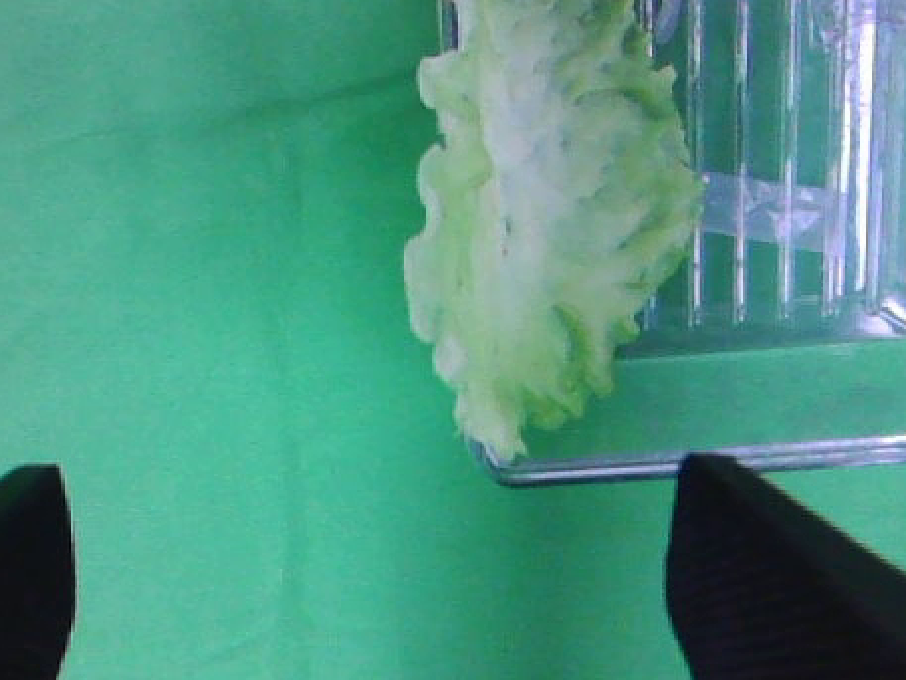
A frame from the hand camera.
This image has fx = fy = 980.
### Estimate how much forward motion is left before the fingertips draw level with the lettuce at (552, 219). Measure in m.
0.115 m

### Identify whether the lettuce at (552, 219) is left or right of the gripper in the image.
Right

